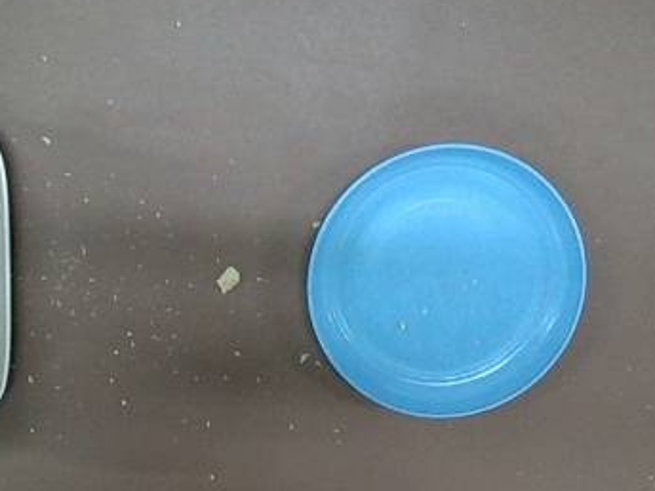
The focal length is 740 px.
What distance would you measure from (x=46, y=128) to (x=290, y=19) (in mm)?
184

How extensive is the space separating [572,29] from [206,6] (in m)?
0.25

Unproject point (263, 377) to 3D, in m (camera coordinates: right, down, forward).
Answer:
(-0.048, 0.100, 0.551)

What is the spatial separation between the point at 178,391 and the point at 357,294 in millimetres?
153

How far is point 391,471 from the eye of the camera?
0.57 meters

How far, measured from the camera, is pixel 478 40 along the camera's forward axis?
0.52 m

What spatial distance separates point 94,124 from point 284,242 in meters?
0.15

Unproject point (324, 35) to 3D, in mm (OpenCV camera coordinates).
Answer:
(-2, -143, 514)

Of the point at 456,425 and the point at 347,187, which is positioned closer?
the point at 347,187

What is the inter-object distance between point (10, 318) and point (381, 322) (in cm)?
26.8

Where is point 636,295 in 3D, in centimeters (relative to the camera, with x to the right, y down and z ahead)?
(23.4, 3.9, 55.6)

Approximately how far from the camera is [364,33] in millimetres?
516

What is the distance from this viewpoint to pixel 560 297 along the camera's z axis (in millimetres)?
539

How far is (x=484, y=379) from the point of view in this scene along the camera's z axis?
0.55 meters

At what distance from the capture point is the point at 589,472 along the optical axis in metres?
0.58

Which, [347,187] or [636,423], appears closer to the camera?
[347,187]

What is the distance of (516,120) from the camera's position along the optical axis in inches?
20.89

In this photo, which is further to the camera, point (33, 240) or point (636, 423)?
point (636, 423)

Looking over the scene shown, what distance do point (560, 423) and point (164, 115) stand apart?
1.239 ft

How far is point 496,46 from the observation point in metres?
0.52

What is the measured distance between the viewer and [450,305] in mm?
543
